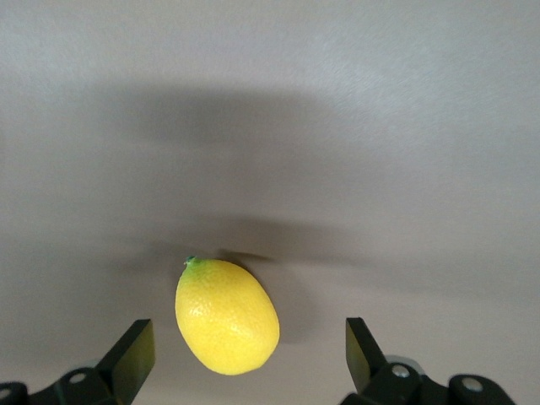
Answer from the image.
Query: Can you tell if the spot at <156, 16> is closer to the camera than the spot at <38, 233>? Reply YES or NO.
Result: YES.
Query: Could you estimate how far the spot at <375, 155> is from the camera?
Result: About 0.206 metres.
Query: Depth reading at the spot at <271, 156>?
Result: Somewhere near 0.212 metres.
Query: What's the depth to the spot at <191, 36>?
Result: 0.194 metres from the camera.
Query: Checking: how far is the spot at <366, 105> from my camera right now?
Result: 0.197 metres from the camera.
